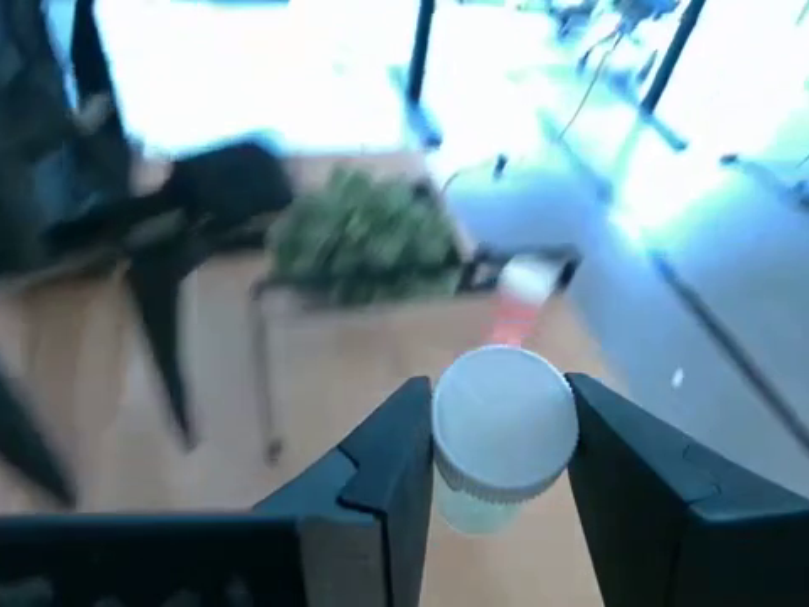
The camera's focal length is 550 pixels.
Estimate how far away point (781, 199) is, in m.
2.696
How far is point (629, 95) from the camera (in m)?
3.238
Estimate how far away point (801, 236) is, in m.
2.478
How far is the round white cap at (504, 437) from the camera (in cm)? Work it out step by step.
Actual size ≈ 2.7 cm
Edges: (504, 346), (504, 501)
Apparent size = 501 − 346 = 155 px
Depth = focal length × actual size / apparent size = 550 × 2.7 / 155 = 9.6 cm
